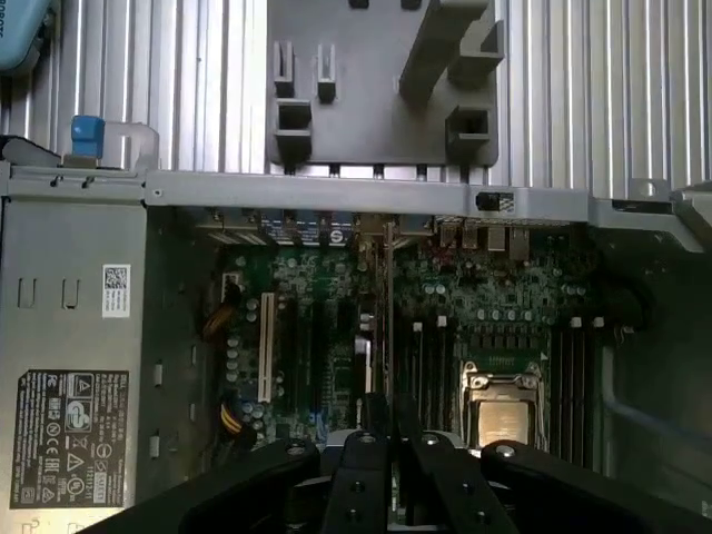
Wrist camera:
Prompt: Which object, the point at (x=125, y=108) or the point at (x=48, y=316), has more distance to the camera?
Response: The point at (x=125, y=108) is more distant.

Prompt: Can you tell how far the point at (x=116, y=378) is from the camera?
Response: I'd estimate 208 mm.

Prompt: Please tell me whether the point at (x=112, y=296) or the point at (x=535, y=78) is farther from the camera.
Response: The point at (x=535, y=78) is further away.

